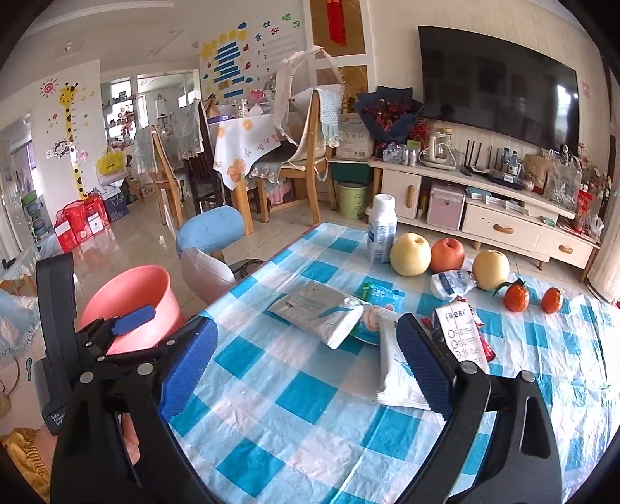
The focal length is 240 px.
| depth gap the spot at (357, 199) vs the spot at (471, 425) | 156.3 cm |
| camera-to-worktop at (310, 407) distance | 23.6 cm |
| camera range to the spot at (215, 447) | 18.6 cm |
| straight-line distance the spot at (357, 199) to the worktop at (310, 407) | 151.9 cm |
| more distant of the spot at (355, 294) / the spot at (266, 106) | the spot at (266, 106) |
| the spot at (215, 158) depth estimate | 122.4 cm |
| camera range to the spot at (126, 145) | 241.1 cm |
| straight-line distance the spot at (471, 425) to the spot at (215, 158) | 144.2 cm |
